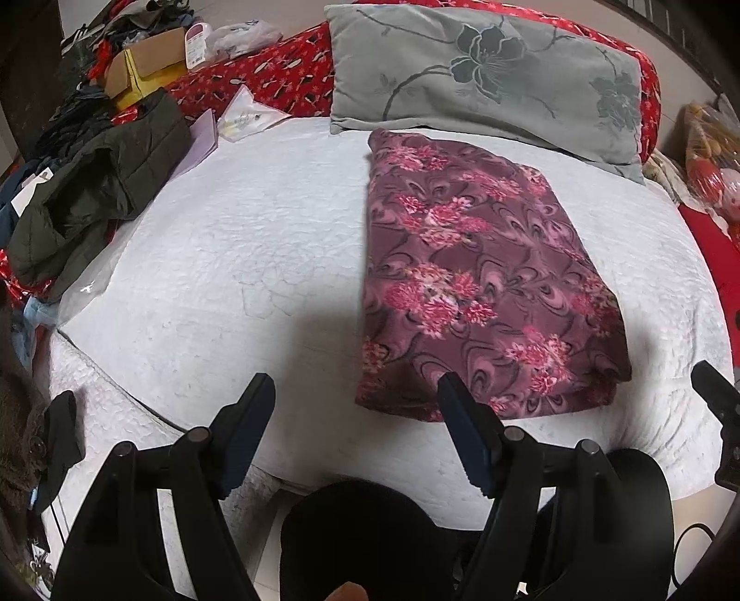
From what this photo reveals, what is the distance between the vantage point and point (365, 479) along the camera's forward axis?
0.195 metres

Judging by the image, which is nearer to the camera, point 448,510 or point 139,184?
point 448,510

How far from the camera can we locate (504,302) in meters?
0.212

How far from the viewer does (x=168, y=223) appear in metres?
0.345

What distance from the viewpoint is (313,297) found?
24.1 cm

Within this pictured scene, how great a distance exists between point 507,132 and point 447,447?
0.481 meters

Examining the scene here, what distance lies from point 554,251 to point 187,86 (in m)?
0.945

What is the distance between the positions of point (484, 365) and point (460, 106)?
16.26 inches

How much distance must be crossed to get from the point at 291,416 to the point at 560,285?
25.4cm

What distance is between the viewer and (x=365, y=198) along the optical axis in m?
0.314

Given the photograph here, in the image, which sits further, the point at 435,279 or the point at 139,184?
the point at 139,184

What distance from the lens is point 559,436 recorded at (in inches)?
6.38

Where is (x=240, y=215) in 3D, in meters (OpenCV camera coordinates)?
(-0.149, -0.108, 0.324)

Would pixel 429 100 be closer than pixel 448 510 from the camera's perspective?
No

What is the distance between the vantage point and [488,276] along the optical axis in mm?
225

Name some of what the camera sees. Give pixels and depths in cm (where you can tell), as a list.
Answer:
- cardboard box (144, 65)
- floral garment (481, 273): 22.7 cm
- white quilted bedcover (222, 259): 27.9 cm
- red patterned blanket (273, 79): 49.7 cm
- dark jacket (97, 185)

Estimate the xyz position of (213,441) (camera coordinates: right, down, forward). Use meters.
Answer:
(-0.042, 0.040, 0.067)

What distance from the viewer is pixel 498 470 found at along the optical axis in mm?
62
